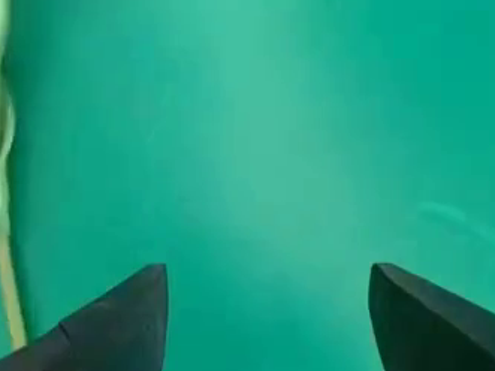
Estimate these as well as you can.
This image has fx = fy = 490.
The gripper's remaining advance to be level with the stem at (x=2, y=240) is 0.06 meters.
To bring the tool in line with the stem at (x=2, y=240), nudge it left.
